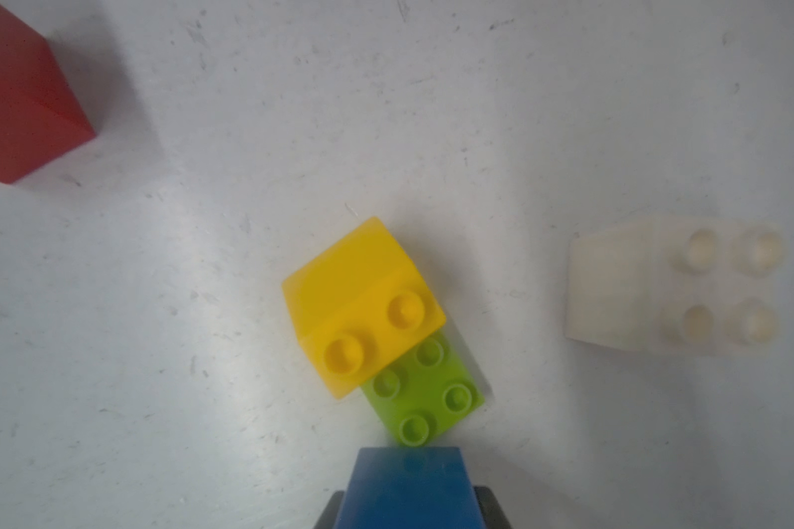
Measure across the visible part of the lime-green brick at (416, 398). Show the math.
Actual span ≈ 2.9 cm
Endpoints: (383, 422), (464, 364)
Span in the image = √((464 − 383)² + (422 − 364)²) = 100 px
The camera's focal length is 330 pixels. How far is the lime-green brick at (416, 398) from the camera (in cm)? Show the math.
Depth = focal length × actual span ÷ span in the image = 330 × 2.9 ÷ 100 = 9.6 cm
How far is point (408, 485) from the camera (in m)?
0.083
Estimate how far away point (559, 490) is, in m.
0.117
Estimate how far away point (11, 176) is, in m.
0.100
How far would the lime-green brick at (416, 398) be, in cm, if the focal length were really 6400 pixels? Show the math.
Depth = focal length × actual span ÷ span in the image = 6400 × 2.9 ÷ 100 = 185.6 cm
